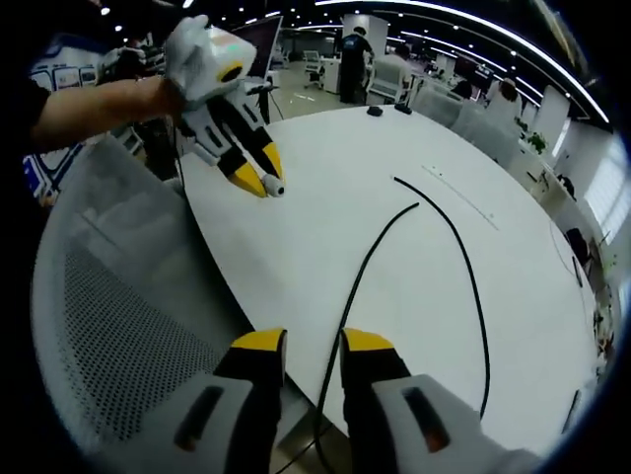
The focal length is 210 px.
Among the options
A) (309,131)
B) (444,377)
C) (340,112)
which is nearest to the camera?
(444,377)

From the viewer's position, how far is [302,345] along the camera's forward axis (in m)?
0.239

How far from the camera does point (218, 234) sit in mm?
334

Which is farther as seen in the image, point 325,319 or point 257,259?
point 257,259

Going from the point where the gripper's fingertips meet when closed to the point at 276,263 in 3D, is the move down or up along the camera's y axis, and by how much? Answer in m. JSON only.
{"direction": "up", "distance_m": 0.027}

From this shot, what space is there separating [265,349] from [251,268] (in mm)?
228

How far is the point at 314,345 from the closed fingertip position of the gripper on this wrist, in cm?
13.4

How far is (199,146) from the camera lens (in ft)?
0.537

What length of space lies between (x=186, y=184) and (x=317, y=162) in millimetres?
322

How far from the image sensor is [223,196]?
0.392 m

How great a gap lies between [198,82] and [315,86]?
463.1 cm

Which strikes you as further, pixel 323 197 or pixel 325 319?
pixel 323 197

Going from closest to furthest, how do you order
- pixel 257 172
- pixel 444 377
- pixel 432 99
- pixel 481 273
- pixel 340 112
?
pixel 444 377, pixel 481 273, pixel 257 172, pixel 340 112, pixel 432 99

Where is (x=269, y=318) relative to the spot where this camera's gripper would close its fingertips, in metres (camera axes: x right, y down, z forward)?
(-0.065, 0.042, 0.132)

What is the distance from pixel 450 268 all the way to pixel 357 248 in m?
0.179

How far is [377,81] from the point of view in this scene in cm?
197.1

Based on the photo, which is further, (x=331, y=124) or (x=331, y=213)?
(x=331, y=124)

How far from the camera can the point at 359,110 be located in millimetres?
778

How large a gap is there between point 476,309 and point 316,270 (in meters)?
0.291

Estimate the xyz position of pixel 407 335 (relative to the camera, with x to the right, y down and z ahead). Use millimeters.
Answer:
(128, 133, 249)

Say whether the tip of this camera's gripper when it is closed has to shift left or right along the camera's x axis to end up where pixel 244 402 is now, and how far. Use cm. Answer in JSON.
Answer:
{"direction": "left", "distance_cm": 2.7}

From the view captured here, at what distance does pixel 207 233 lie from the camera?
333mm

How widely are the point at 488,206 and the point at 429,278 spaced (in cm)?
38.0

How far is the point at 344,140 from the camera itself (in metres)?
0.561

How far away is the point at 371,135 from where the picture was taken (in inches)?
23.73

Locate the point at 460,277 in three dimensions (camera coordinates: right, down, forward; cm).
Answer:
(26.2, 6.9, 30.7)

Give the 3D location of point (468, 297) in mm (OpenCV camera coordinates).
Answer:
(267, 101, 282)
